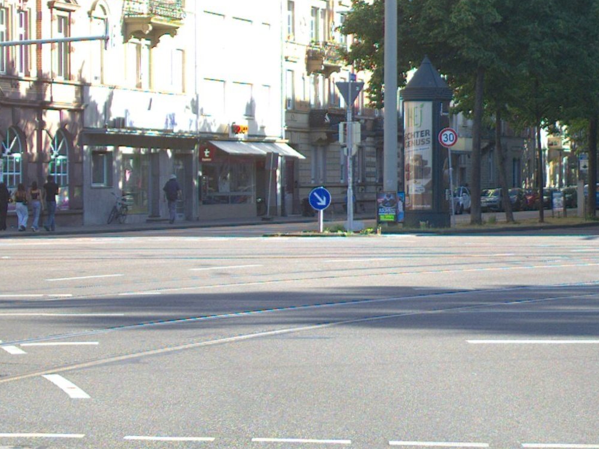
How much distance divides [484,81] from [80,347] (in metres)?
59.2

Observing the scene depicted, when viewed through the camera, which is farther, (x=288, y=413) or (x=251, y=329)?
(x=251, y=329)

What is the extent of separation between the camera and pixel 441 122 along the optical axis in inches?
2554

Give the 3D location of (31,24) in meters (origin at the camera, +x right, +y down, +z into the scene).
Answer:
(-9.31, -6.93, 72.22)

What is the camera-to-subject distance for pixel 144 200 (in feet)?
262

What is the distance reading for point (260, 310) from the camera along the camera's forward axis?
2038cm

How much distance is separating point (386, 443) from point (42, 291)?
13.1 metres

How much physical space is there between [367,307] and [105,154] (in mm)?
57179

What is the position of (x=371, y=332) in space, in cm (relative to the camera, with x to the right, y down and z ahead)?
(61, 92, 1766)

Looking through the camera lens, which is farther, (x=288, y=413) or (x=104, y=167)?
(x=104, y=167)

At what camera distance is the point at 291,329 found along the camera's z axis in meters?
18.0

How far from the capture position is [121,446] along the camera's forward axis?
10.7m

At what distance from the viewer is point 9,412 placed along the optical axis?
11.9 metres

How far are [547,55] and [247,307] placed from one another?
48.7m

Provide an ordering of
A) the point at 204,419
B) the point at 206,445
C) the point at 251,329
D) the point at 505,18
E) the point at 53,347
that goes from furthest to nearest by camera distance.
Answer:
the point at 505,18 → the point at 251,329 → the point at 53,347 → the point at 204,419 → the point at 206,445

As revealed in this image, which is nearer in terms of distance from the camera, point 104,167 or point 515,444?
point 515,444

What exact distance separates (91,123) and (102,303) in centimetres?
5516

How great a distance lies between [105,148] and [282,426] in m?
66.0

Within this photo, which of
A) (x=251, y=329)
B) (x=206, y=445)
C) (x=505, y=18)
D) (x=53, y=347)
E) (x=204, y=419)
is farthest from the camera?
(x=505, y=18)

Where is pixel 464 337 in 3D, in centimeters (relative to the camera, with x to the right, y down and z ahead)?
(139, 95, 1734)

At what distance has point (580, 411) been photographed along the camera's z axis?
12.4 meters

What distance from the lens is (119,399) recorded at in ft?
41.6

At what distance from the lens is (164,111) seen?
8000cm
